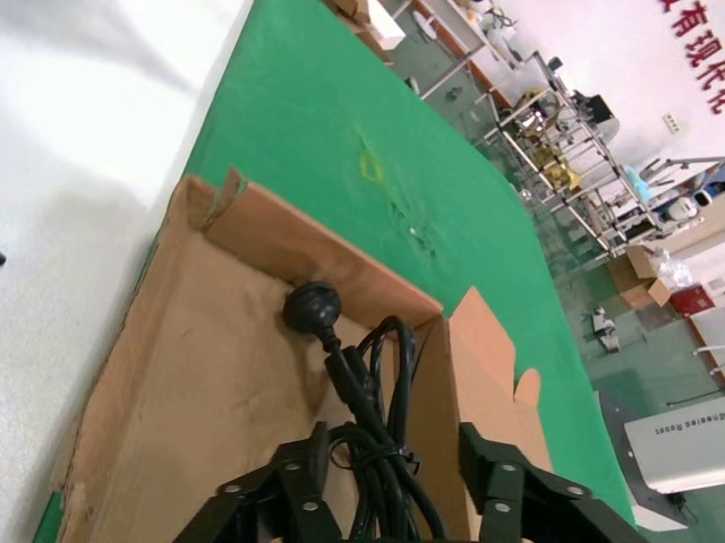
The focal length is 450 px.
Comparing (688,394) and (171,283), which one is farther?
(688,394)

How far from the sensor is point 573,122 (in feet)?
14.416

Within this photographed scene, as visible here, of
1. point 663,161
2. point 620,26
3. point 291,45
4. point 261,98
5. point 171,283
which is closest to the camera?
point 171,283

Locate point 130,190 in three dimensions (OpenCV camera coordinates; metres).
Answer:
(-0.140, -0.050, 0.263)

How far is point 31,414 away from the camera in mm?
178

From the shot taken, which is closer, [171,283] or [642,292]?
[171,283]

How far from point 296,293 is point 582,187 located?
518.4 centimetres

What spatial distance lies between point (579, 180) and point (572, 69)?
3.782 ft

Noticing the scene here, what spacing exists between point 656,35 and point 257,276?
5.410 m

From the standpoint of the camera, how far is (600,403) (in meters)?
2.077

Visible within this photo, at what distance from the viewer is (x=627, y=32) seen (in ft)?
13.886

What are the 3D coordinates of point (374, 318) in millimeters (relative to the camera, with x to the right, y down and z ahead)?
(7, 34, 338)

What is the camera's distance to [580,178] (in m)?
4.428

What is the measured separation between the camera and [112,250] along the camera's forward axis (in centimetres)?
23.7

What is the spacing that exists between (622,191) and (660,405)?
242.3cm

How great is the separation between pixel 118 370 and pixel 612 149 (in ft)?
18.913

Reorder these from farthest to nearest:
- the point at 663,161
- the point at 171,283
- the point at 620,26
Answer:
the point at 663,161 → the point at 620,26 → the point at 171,283

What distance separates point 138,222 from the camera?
0.257m

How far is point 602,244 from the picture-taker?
16.593 ft

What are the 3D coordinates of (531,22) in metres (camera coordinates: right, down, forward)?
(1.612, -2.441, 4.245)

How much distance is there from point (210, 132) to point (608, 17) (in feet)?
16.765

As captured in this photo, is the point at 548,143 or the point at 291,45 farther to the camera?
the point at 548,143

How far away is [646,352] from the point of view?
4230 mm
